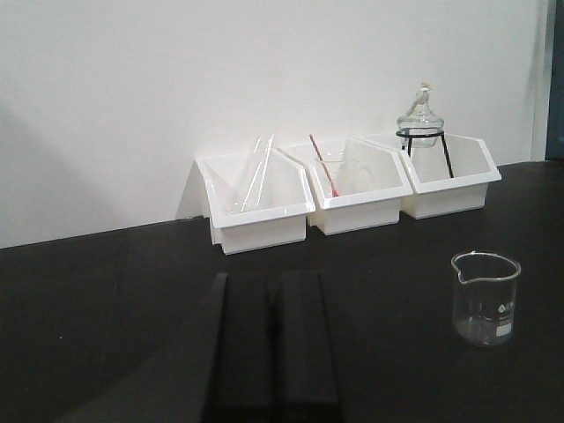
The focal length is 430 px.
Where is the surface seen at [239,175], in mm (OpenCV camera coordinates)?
(-63, -30, 828)

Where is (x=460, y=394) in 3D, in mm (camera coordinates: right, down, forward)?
(152, 164, 355)

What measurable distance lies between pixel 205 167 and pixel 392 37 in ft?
1.464

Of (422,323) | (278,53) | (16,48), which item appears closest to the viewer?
(422,323)

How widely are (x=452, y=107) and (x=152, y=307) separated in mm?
735

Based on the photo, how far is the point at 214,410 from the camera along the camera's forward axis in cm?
7.0

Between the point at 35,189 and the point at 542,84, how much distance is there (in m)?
1.045

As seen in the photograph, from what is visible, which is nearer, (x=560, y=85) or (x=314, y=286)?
(x=314, y=286)

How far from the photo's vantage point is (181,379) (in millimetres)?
73

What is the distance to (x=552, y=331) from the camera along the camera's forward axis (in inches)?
16.54

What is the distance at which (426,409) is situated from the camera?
0.343 metres

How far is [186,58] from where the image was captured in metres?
0.764

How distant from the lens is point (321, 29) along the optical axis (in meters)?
0.813

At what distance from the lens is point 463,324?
0.413 metres

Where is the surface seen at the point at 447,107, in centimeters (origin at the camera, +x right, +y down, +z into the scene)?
(36.9, -17.7, 92.5)

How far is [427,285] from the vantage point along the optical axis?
52.4 centimetres

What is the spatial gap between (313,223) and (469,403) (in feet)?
1.332

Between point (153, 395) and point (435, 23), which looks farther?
point (435, 23)

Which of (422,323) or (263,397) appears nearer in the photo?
(263,397)

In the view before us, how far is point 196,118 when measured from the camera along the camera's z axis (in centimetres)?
79.4

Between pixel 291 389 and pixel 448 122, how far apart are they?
955 mm

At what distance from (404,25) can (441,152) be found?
0.864ft

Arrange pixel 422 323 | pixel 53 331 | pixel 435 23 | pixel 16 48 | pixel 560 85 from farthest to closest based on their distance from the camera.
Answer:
pixel 560 85 > pixel 435 23 > pixel 16 48 > pixel 53 331 > pixel 422 323
